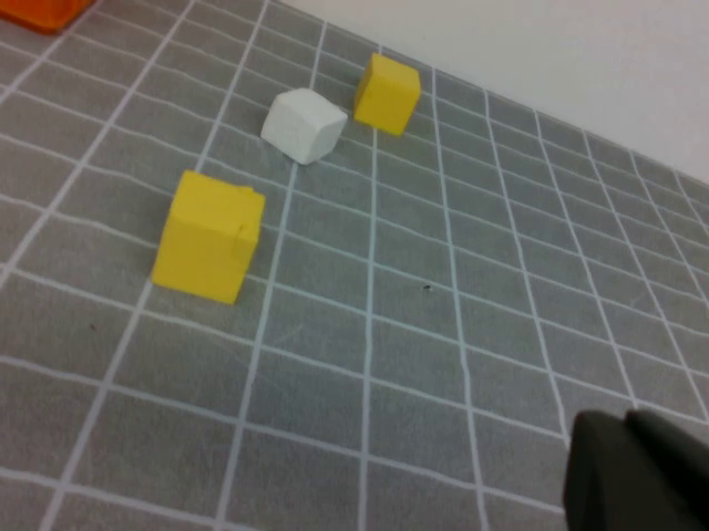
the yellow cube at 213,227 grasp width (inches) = 1.3
